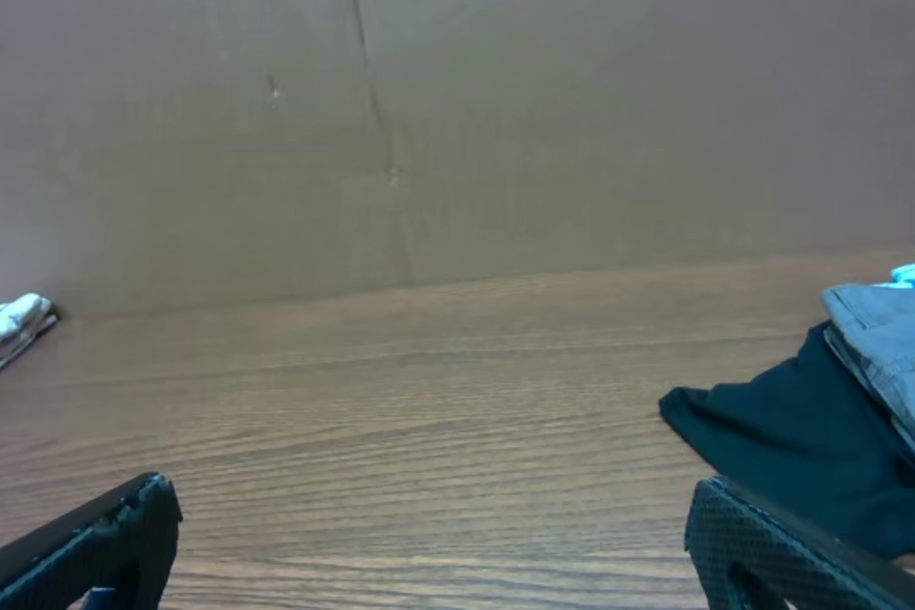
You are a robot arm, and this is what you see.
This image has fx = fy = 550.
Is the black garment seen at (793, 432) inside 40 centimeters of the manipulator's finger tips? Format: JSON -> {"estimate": true}
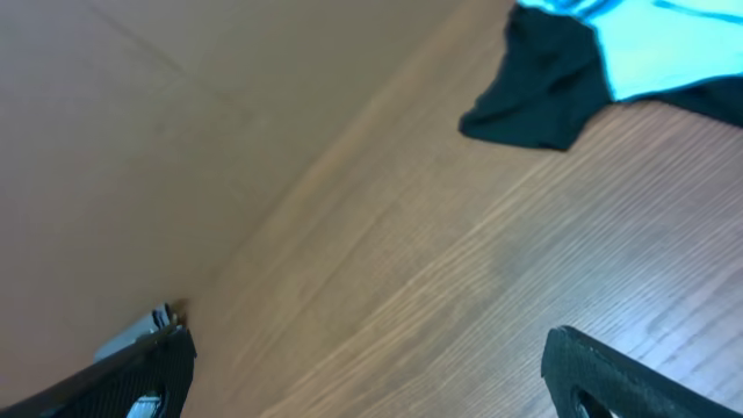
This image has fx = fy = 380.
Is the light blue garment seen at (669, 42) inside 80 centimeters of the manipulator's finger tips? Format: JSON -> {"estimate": true}
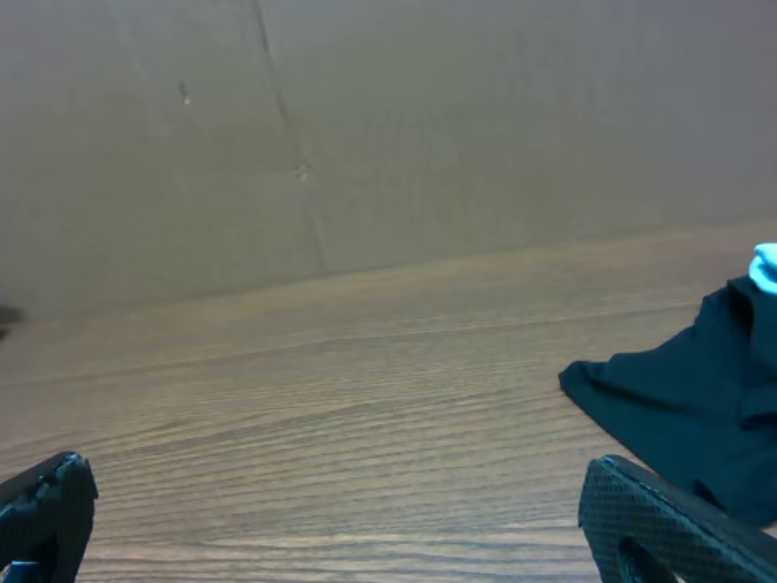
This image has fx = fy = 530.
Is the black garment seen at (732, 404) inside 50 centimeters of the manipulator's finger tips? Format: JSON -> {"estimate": true}
